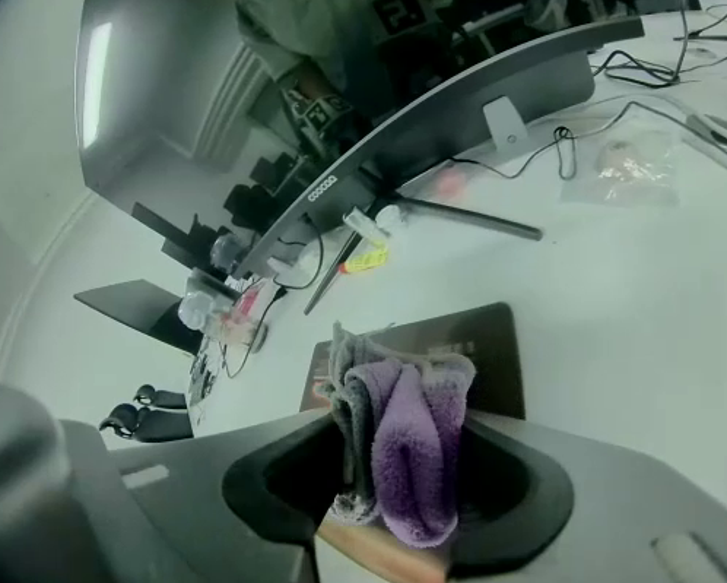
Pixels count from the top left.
Which is nearer to us in this shot, pixel (489, 253) or the cloth @ (412, 437)?
=> The cloth @ (412, 437), I think.
Seen from the camera, which is farther off, pixel (435, 211) or pixel (459, 306)?
=> Farther: pixel (435, 211)
closest to cam between pixel (485, 368) and pixel (427, 399)?
=> Looks like pixel (427, 399).
how far away is the cloth @ (412, 437) from pixel (434, 401)
Use millimeters.
=> That's roughly 21 mm.
Tell me the distance between the camera and pixel (393, 215). Use millimeters.
=> Looks like 258 mm.
how far apart pixel (489, 253) and pixel (435, 211)
Use millimeters.
=> My estimate is 81 mm.
I'd like the distance from the camera to pixel (434, 401). Use millimeters.
=> Somewhere near 86 mm.
What distance separates pixel (459, 306) from pixel (427, 399)? Use millimeters.
=> About 95 mm apart.
